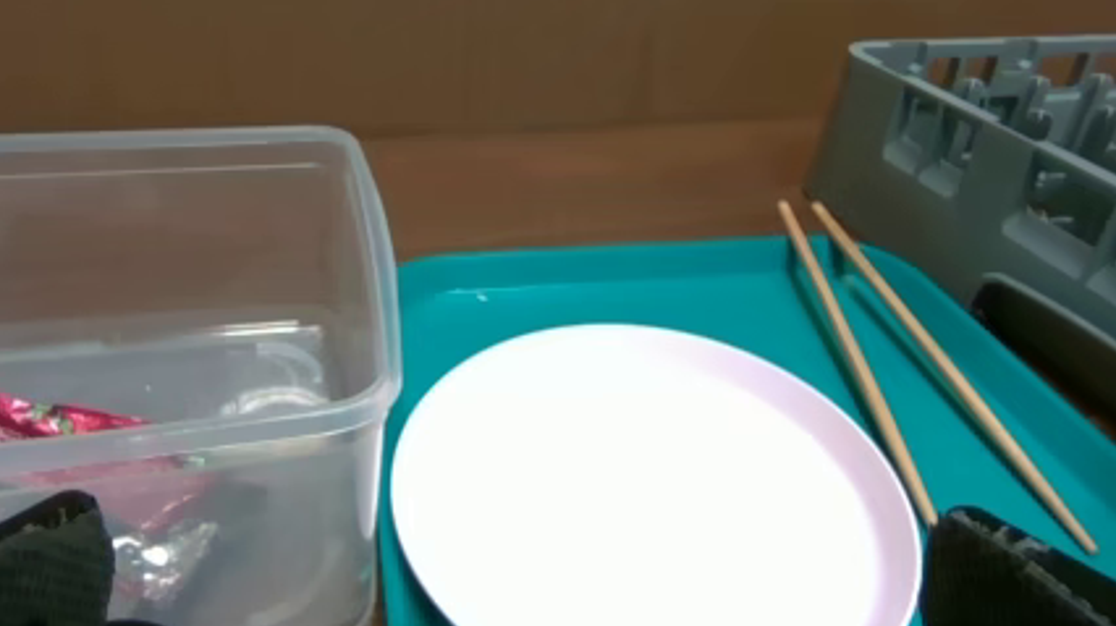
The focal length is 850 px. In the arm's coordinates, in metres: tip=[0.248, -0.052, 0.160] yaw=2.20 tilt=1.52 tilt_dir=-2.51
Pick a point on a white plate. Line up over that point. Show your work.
White plate: at (661, 540)
Going straight down, the gripper lands: below the image
Gap right in the image ~ 0.063 m
Gap up in the image ~ 0.150 m
Image right, in the arm's axes = (cos(yaw), sin(yaw)) = (cos(2.20), sin(2.20)) = (-0.589, 0.808)
Image up, in the arm's axes = (-sin(yaw), cos(yaw)) = (-0.808, -0.589)
Move = gap right * image right + gap up * image up = 0.063 * (-0.589, 0.808) + 0.150 * (-0.808, -0.589) = (-0.158, -0.037) m
Target = tip + move = (0.248, -0.052) + (-0.158, -0.037) = (0.090, -0.089) m
Distance to move = sqrt((-0.158)**2 + (-0.037)**2) = 0.162 m
Already lined up (within 0.02 m)? 0.162 >= 0.02, so no
